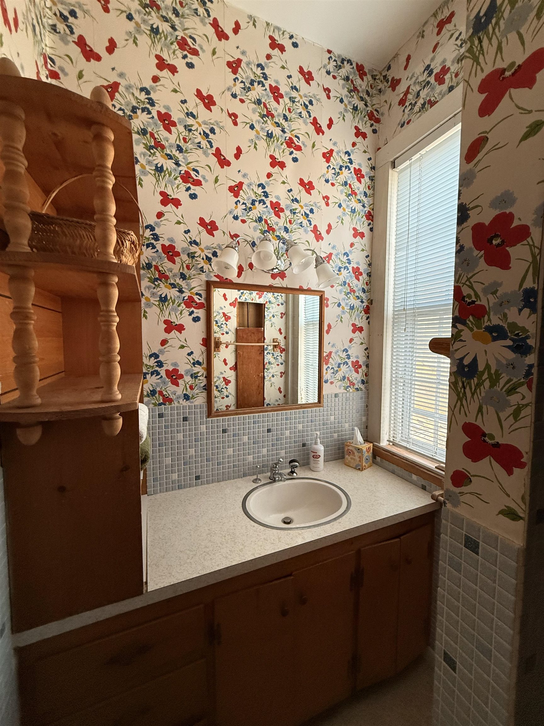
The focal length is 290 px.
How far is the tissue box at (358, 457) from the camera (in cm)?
167.4
